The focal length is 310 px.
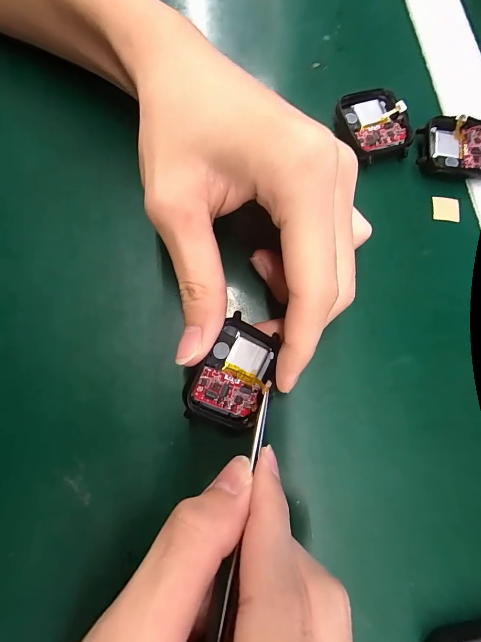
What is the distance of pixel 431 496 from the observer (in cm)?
15.1

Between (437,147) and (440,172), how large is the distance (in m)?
0.016

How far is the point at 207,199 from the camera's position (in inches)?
4.83

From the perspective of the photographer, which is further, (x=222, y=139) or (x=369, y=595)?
(x=369, y=595)

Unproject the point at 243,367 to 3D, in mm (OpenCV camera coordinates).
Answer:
(1, 21, 139)

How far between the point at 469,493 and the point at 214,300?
154mm

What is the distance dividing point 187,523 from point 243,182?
4.61 inches

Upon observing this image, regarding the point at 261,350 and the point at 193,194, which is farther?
the point at 261,350

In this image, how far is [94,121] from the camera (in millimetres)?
195

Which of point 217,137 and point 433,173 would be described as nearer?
point 217,137

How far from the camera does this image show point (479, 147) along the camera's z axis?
184 mm

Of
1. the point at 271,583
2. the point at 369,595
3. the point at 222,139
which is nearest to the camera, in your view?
the point at 271,583

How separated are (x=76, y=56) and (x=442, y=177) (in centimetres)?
21.8

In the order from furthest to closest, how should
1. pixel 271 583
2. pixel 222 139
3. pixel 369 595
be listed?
pixel 369 595, pixel 222 139, pixel 271 583

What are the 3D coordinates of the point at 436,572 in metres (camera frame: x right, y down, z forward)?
(0.088, 0.112, 0.140)

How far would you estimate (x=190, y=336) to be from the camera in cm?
12.5

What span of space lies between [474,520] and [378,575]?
0.053m

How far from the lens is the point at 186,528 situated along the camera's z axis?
97mm

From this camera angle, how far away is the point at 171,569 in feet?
0.299

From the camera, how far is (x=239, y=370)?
0.139 metres

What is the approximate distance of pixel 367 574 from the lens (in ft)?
0.457

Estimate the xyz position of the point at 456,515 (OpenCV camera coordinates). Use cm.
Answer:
(10.2, 9.2, 14.8)

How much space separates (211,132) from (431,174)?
14.2cm
